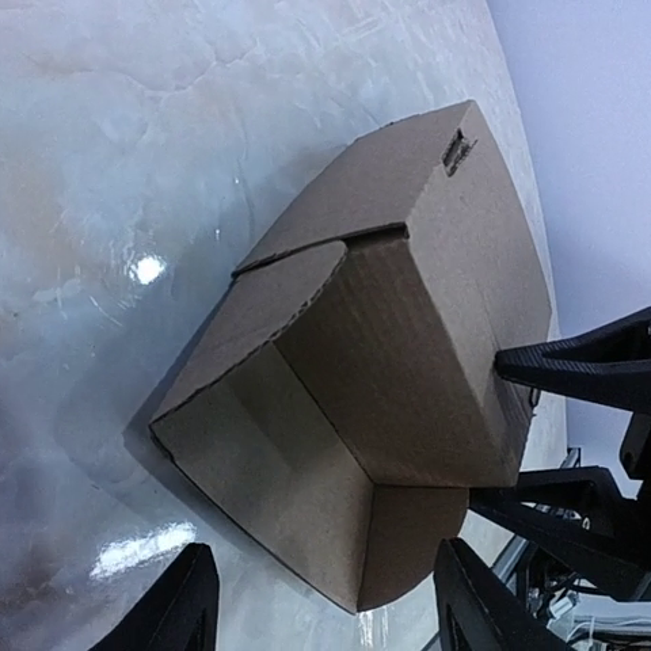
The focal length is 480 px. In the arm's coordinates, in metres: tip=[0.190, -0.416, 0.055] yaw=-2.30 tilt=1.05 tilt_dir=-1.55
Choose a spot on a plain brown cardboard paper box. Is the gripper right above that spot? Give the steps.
Plain brown cardboard paper box: at (337, 410)
Where the gripper would land: (191, 528)
Offset right in the image ≈ 0.054 m
Offset up in the image ≈ 0.034 m
Image right, in the arm's axes = (cos(yaw), sin(yaw)) = (cos(-2.30), sin(-2.30)) = (-0.666, -0.746)
Image up, in the arm's axes = (-sin(yaw), cos(yaw)) = (0.746, -0.666)
Move = offset right × image right + offset up × image up = 0.054 × (-0.666, -0.746) + 0.034 × (0.746, -0.666) = (-0.011, -0.063) m
Target = tip + move = (0.190, -0.416) + (-0.011, -0.063) = (0.179, -0.479) m
Distance to move = √((-0.011)² + (-0.063)²) = 0.064 m
Lined up (within 0.02 m)? 0.064 ≥ 0.02, so no
